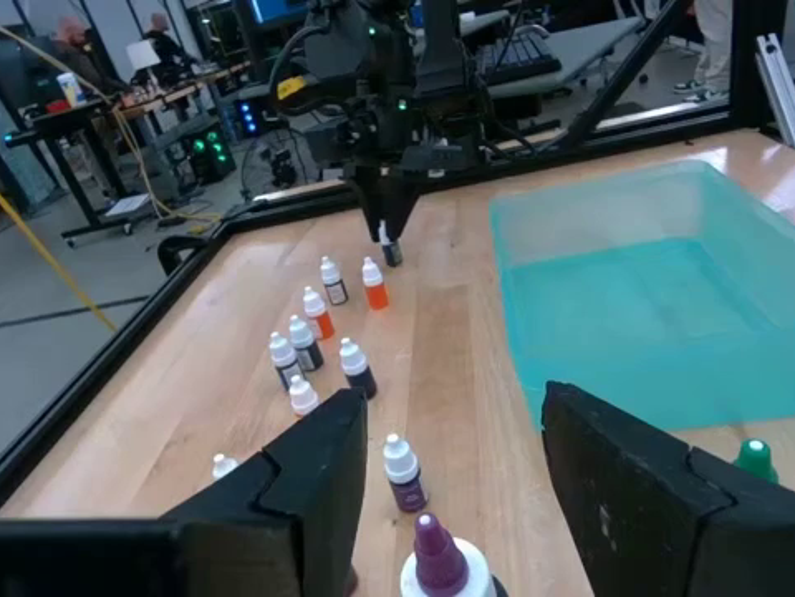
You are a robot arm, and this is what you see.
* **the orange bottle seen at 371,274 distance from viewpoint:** 49.7cm.
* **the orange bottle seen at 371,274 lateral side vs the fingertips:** Left.
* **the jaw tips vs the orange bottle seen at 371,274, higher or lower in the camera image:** Lower.
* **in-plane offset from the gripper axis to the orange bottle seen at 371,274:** Left: 3.8cm; down: 8.8cm.
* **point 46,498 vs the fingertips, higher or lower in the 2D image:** Lower.
